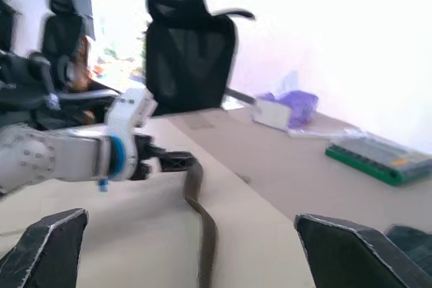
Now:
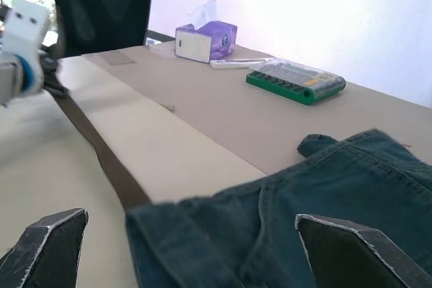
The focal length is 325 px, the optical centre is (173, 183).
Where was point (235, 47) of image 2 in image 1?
[315, 115]
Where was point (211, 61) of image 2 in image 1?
[289, 130]
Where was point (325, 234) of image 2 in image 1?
on the gripper
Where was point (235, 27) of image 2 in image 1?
[316, 97]
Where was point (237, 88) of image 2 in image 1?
[315, 161]
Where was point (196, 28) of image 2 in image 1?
[276, 98]
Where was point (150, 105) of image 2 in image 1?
[227, 175]
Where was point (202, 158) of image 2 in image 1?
[277, 239]
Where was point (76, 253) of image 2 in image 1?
on the gripper
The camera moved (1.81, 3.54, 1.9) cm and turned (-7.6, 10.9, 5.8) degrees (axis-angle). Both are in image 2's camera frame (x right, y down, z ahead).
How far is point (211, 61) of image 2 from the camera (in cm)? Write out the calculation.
Same point in image 1: (289, 130)
Lens distortion: small
Without the rotation = (289, 130) rotated by (7.6, -10.9, -5.8) degrees = (218, 80)
Parallax in y = 80 − 61 = 19 px
Pixels from centre = 80 − 183 = -103 px
Depth = (focal length × move down − pixels from centre × move ahead) ÷ parallax = (325 × 3.54 − (-103) × 1.9) ÷ 19 = (1150.5 − (-195.7)) ÷ 19 = 1346.2 ÷ 19 = 70.9 cm
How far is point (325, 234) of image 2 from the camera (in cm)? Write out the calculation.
Same point in image 1: it moves with the camera, so can't triangulate
Depth by eye ≈ 8.8 cm
